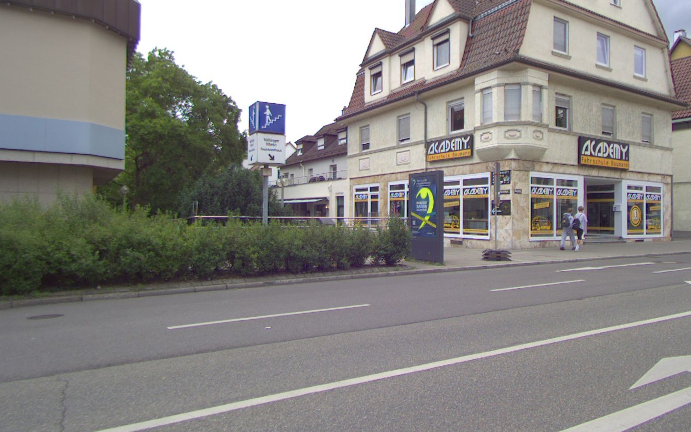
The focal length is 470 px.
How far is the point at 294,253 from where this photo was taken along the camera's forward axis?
1076 cm

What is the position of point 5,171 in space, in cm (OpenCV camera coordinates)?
(-979, -125, 1365)

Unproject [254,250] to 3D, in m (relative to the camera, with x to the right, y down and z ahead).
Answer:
(-1.97, 0.73, 10.25)

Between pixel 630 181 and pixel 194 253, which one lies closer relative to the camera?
pixel 194 253

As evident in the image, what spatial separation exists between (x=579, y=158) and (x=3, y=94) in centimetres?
2118

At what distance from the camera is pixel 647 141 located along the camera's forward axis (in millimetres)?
23602

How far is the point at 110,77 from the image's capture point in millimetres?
14756

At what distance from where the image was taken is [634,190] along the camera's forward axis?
912 inches

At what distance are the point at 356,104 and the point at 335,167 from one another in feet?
29.4

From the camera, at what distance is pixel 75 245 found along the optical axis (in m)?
8.44

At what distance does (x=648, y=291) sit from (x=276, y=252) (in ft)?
24.1

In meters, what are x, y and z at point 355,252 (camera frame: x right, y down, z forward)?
(0.27, 0.88, 11.74)

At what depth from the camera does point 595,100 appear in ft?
70.3

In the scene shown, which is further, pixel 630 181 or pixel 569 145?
pixel 630 181

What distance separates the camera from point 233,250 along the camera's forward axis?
1020cm

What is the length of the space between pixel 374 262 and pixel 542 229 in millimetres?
10579

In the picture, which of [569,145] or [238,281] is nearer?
[238,281]

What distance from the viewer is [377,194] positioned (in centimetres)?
2652

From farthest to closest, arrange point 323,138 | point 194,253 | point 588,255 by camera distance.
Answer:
1. point 323,138
2. point 588,255
3. point 194,253

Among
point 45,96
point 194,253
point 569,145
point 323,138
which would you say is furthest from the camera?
point 323,138

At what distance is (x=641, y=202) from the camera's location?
23.5 meters

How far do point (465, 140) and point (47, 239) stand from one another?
53.2 ft

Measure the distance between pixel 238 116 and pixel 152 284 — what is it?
3153 centimetres
